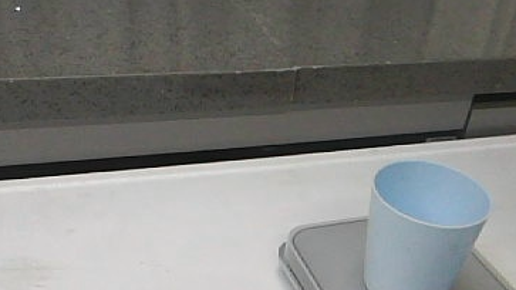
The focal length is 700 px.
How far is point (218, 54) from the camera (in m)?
0.641
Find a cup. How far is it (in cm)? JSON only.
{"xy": [420, 255], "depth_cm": 42.9}
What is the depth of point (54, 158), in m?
0.623
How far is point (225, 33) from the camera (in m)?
0.685
